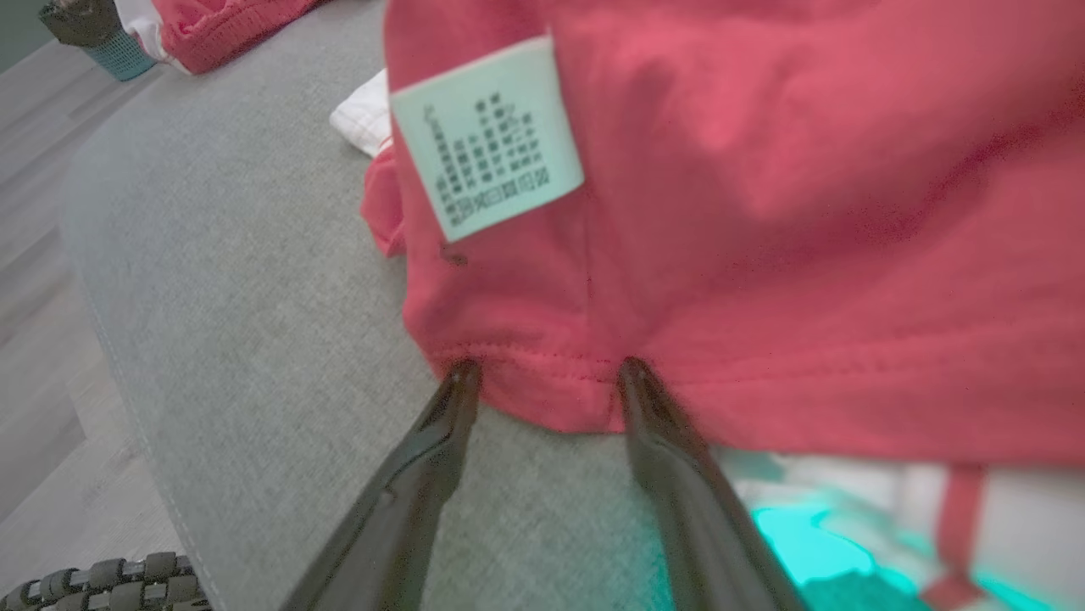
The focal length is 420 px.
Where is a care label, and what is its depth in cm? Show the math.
Position in the image: (488, 136)
Edges: (417, 171), (565, 110)
Apparent size = √((565 − 417)² + (171 − 110)²) = 160 px
True size ≈ 2.9 cm
Depth = focal length × true size / apparent size = 420 × 2.9 / 160 = 7.6 cm
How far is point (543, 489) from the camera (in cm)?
9.8
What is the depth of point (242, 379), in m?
0.15
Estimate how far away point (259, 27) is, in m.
0.25
